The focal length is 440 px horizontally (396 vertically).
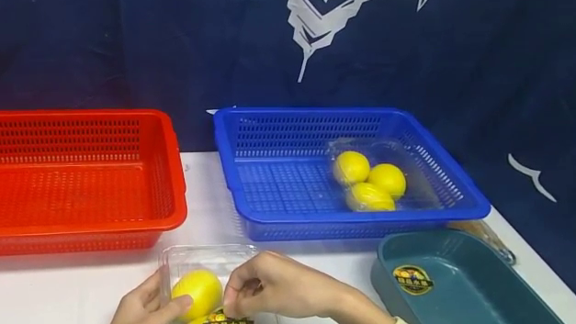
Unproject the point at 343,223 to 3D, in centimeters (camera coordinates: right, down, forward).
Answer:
(7.5, 9.8, 67.2)

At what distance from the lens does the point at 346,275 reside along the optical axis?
64.0cm

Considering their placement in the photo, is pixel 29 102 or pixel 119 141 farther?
pixel 119 141

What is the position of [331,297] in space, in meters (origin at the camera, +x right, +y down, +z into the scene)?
(0.037, 0.138, 0.427)

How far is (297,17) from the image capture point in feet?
2.09

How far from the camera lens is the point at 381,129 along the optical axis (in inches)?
32.17

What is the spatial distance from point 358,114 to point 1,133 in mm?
590

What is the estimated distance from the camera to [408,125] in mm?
805

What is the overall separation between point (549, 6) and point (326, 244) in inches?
18.48

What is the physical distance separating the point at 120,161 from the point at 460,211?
1.721ft

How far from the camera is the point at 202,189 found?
721 mm

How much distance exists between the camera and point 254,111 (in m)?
0.73

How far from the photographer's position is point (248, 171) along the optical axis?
75.5cm

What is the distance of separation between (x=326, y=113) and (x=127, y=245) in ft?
1.35

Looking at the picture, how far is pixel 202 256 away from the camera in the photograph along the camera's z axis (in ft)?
1.73

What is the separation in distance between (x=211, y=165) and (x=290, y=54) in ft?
0.80

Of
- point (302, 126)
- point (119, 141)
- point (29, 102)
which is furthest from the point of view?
point (302, 126)

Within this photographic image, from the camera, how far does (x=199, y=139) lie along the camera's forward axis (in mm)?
744

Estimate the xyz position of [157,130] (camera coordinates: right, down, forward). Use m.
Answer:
(-0.201, -0.054, 0.660)

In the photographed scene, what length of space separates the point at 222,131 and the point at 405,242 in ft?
1.02

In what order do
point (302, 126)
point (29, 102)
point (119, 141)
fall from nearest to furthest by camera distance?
point (29, 102) < point (119, 141) < point (302, 126)
